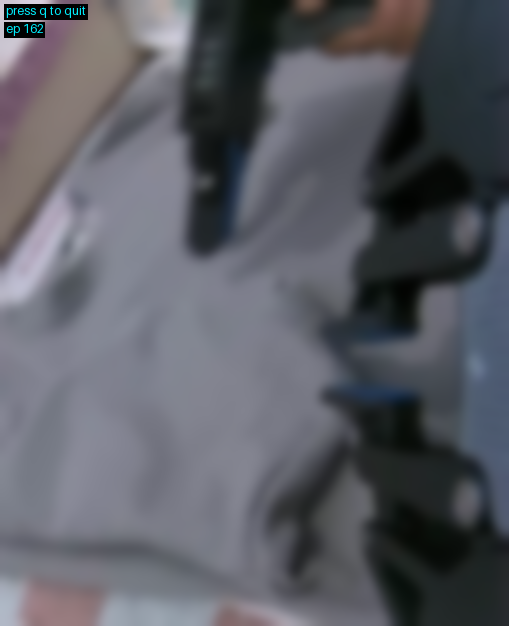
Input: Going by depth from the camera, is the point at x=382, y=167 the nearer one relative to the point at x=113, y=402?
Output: Yes
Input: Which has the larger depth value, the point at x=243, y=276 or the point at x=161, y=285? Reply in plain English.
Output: The point at x=161, y=285, it's more distant.
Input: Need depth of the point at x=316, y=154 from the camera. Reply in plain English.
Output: Depth: 27.7 cm.
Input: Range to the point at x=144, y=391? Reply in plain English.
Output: The point at x=144, y=391 sits about 22.5 cm away.
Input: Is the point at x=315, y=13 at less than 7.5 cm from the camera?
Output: No
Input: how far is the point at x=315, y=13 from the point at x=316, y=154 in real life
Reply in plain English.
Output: Best guess: 10.5 cm.
